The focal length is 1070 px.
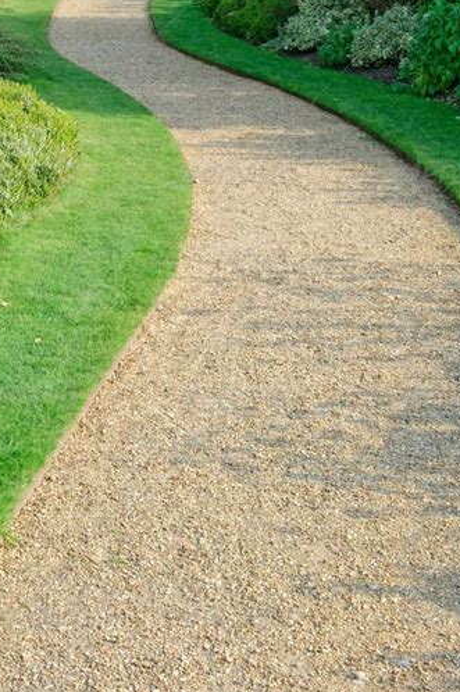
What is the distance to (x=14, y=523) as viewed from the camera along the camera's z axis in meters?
4.59

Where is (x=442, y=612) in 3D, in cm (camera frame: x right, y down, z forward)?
(79, 99, 399)

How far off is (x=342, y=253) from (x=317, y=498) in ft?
10.9

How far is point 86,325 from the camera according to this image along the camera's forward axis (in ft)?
20.9

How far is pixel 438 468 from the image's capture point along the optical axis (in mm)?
4954

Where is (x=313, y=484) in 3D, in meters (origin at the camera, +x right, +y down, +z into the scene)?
(0.38, 0.63, 4.85)

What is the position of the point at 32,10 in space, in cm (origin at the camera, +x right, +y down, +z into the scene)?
(-366, -622, 1979)

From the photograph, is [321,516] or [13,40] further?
[13,40]

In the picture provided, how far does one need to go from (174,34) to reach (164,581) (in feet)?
46.4

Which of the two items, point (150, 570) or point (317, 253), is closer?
point (150, 570)

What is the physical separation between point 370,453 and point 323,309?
72.5 inches

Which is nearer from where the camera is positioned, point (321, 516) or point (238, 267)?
point (321, 516)

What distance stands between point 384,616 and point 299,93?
9440 millimetres

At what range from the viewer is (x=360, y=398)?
563cm

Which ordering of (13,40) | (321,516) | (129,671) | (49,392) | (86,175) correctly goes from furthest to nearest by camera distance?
(13,40) > (86,175) > (49,392) > (321,516) > (129,671)

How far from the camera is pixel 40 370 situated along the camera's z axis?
229 inches

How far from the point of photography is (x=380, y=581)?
165 inches

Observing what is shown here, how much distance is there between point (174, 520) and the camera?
4596 mm

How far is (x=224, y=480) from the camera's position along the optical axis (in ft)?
16.0

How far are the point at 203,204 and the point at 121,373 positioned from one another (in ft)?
10.7

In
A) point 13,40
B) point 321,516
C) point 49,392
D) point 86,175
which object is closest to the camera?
point 321,516

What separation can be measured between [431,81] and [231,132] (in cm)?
240

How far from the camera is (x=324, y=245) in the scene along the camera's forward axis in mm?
7908
